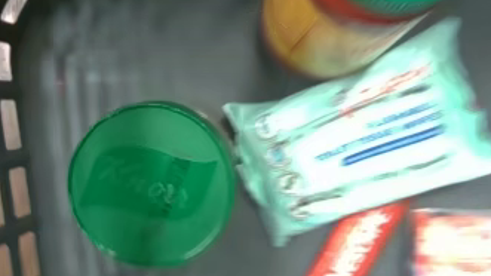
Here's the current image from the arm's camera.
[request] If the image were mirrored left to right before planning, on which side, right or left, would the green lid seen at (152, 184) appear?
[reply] right
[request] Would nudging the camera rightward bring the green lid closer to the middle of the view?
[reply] no
